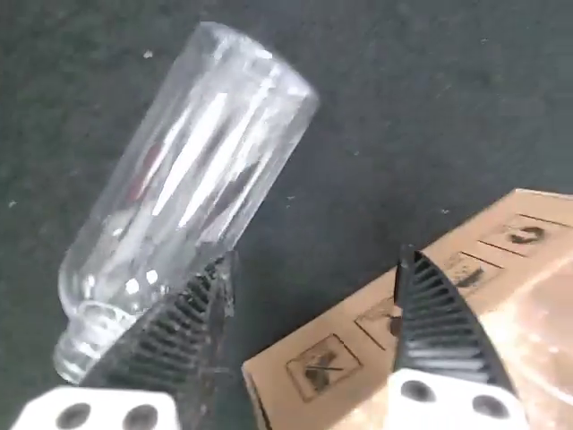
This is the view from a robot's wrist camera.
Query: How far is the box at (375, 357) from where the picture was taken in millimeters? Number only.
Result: 133
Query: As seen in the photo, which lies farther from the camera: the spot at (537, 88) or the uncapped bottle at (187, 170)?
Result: spot at (537, 88)
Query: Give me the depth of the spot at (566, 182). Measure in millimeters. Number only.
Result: 185
